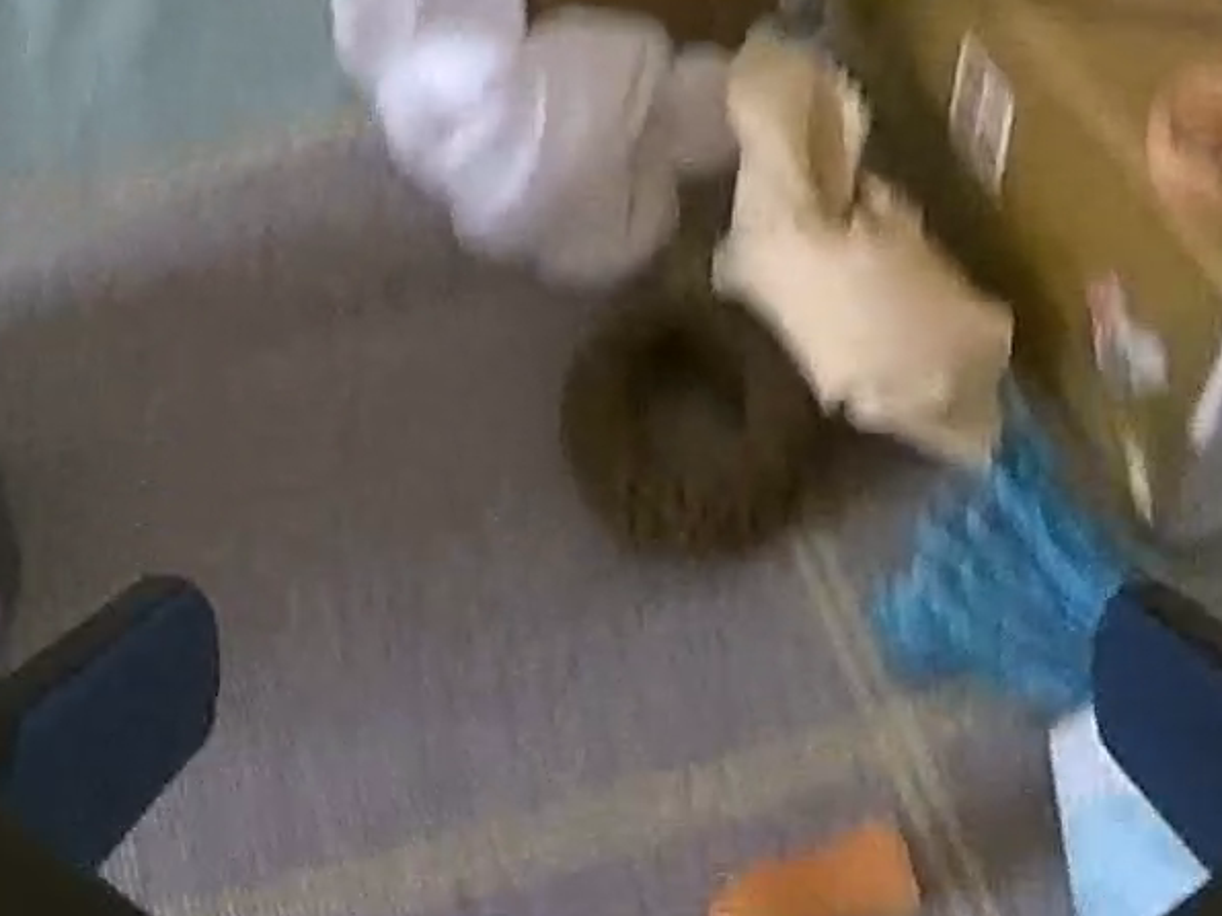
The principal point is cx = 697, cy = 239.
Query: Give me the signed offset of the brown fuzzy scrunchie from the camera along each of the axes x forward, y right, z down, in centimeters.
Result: (23.8, 0.5, 3.0)
